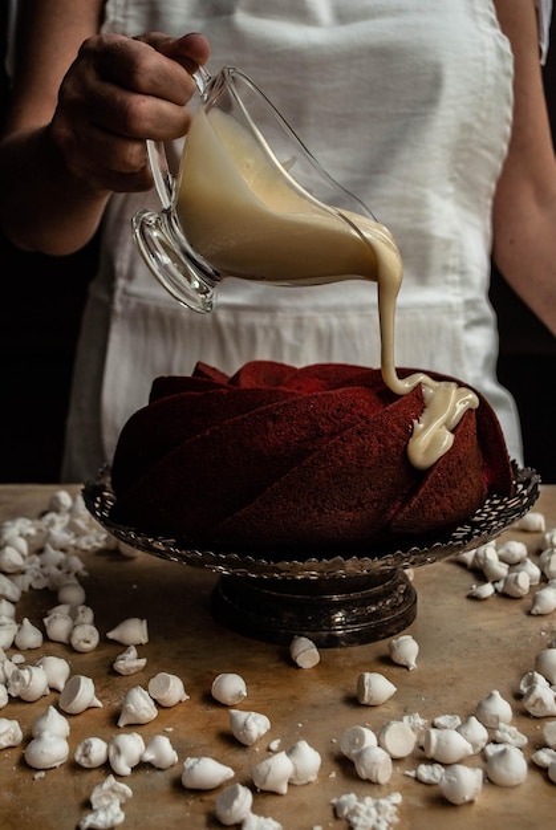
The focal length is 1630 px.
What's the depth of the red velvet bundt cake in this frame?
It's about 98.6 cm away.

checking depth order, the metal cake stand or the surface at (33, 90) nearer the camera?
The metal cake stand is closer to the camera.

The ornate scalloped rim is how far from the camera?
About 95.1 cm from the camera.

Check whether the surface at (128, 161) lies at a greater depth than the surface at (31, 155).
no

